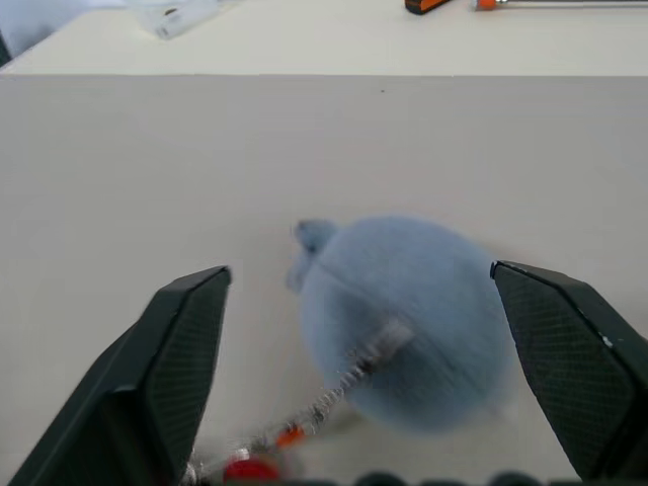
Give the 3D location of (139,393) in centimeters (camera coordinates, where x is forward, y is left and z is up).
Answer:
(6.0, 2.7, -2.3)

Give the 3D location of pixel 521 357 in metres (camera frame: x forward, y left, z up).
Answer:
(0.091, -0.047, -0.027)

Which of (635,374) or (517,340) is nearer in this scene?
(635,374)

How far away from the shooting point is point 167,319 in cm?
7.1

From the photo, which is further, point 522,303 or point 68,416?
point 522,303

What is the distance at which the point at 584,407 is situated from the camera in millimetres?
69

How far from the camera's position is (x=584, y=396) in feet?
0.23

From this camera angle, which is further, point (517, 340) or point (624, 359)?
point (517, 340)

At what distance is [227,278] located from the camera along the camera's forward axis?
0.10 metres

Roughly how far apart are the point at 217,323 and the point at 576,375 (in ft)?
0.24

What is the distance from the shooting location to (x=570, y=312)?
7.3cm

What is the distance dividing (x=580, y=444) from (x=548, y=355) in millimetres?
17

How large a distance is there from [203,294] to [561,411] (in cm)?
7.4

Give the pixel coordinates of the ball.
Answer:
[404,315]

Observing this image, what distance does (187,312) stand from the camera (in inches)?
2.95

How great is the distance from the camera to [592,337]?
6.7 centimetres

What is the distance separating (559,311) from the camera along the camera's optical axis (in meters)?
0.08
